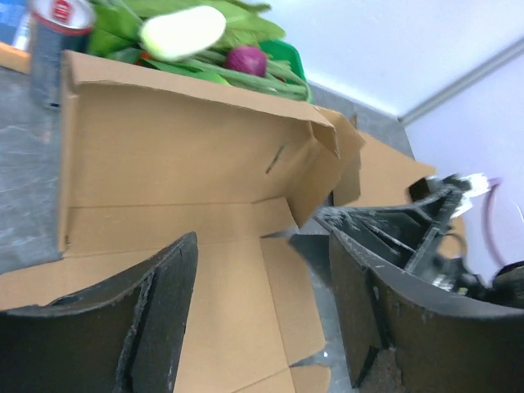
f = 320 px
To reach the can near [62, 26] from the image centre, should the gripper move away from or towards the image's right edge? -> away from
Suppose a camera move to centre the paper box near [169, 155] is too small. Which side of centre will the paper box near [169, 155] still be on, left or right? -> left
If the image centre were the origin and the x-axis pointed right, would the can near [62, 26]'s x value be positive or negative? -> negative
